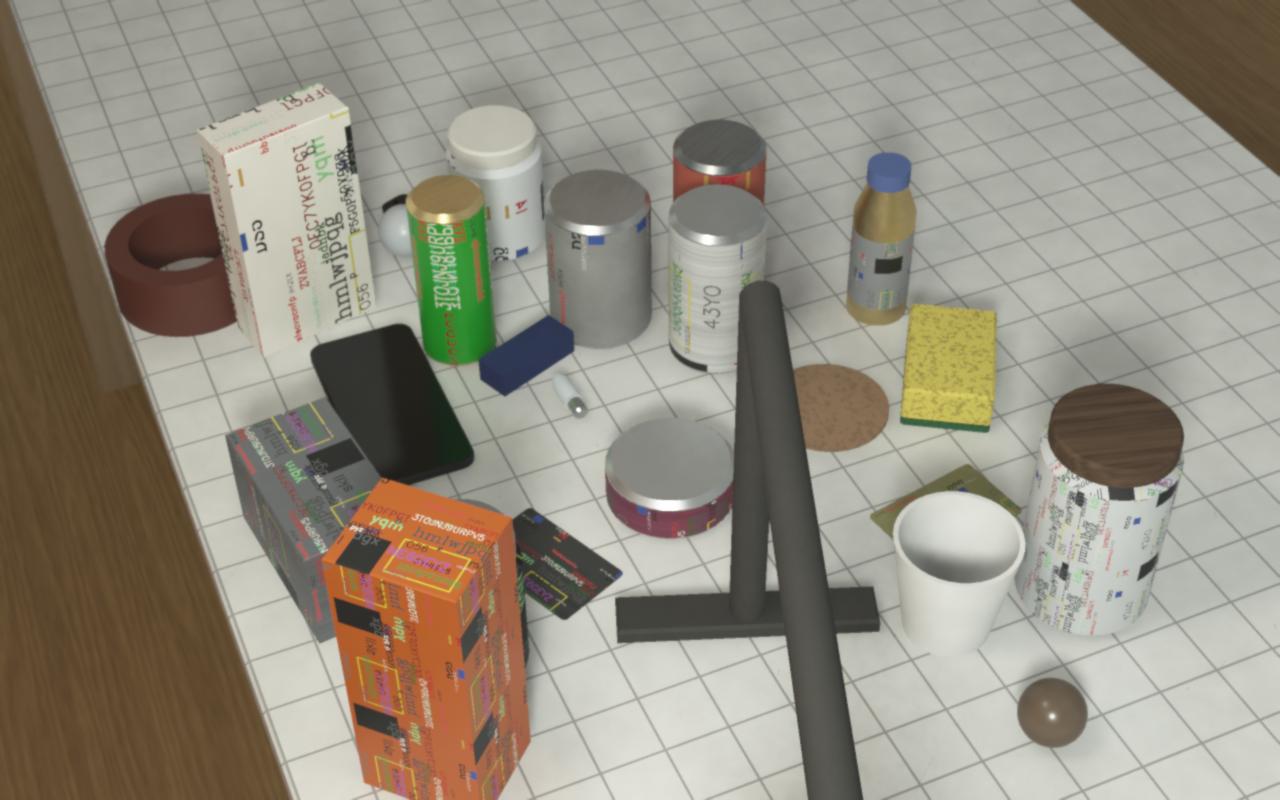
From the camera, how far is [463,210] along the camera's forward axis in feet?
4.00

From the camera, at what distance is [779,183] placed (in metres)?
1.46

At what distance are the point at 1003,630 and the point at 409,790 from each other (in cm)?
37.1

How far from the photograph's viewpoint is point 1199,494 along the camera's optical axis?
1204 mm

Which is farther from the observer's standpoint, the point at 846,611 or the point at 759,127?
the point at 759,127

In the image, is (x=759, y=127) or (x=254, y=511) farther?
(x=759, y=127)

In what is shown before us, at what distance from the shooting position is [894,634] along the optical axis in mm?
1120

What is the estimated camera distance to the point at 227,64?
160.1cm

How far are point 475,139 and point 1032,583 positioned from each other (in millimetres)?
518

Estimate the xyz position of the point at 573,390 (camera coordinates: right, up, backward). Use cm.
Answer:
(-4.6, 0.7, -126.5)

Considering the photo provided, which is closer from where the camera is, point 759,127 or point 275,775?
point 759,127

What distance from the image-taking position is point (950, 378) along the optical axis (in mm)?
1241

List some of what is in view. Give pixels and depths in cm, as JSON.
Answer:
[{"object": "jar", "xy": [1099, 508], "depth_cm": 103.8}, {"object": "bottle", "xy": [882, 242], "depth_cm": 128.2}]

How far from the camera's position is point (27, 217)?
2583 mm

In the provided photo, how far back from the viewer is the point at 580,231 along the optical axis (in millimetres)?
1244

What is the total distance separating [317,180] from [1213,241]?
0.68 meters

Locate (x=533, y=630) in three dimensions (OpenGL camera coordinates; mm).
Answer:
(-65, -141, -1125)

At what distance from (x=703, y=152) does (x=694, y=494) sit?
0.867 ft
